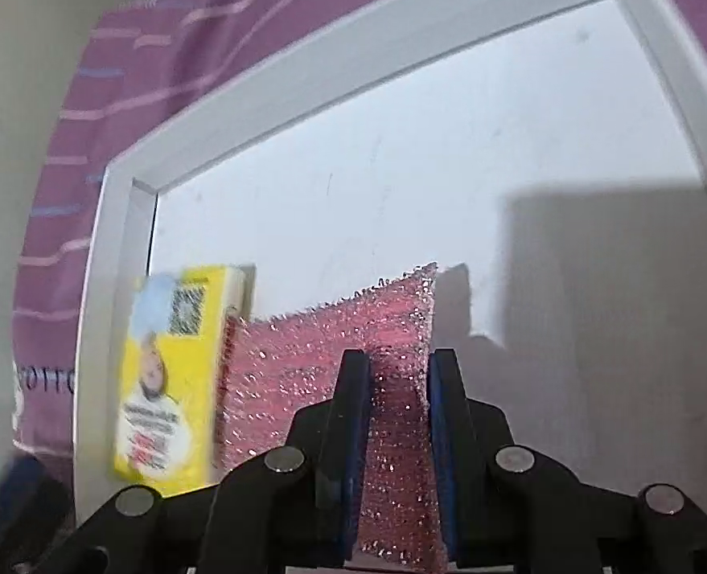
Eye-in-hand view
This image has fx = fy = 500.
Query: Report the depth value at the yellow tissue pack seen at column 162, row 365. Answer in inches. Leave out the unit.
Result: 8.0
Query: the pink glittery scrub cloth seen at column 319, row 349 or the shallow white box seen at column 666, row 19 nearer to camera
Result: shallow white box
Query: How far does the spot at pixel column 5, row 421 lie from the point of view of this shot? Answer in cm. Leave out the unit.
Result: 39.9
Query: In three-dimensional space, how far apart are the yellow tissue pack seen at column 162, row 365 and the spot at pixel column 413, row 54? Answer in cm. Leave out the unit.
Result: 16.7
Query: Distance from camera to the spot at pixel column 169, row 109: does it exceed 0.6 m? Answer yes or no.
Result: No
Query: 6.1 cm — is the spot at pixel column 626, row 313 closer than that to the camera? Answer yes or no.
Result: No
